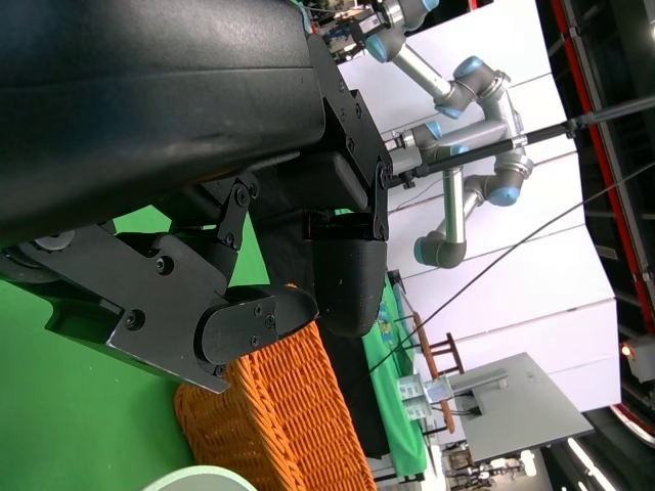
Q: How far does the point at [273, 466] sit from the point at [139, 420]? Use centimeters. Format: JSON
A: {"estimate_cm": 9.7}
Q: How far does the point at [159, 421] sit from the point at [32, 300]? Use centimeters. Format: JSON
A: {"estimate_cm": 12.4}
Q: How far does the point at [499, 242] sit from the point at [38, 323]? Use centimeters. Format: JSON
A: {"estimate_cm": 208.5}
Q: What is the distance between the camera and the point at [499, 242]? Use centimeters. Format: JSON
A: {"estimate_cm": 204.3}
Q: What's the range from the camera to the point at [139, 420]? Use centimeters. Format: JSON
A: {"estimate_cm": 27.1}
Q: The point at [520, 20] is less than 100 cm from camera, true? Format: JSON
A: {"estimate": false}
Q: What's the z-distance of the point at [32, 300] from the camera? Use centimeters. Format: JSON
A: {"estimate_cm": 22.7}
